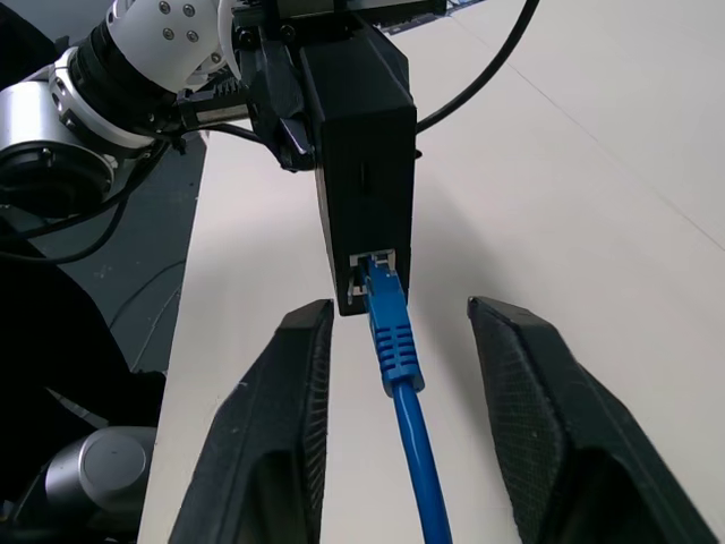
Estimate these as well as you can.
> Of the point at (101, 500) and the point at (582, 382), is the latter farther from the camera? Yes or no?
no
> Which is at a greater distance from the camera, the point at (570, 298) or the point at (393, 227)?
the point at (570, 298)
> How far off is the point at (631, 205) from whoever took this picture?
0.317 meters
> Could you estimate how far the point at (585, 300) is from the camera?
0.275 meters
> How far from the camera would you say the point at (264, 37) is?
0.129 meters
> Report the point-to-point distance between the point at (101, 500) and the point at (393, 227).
0.394 meters
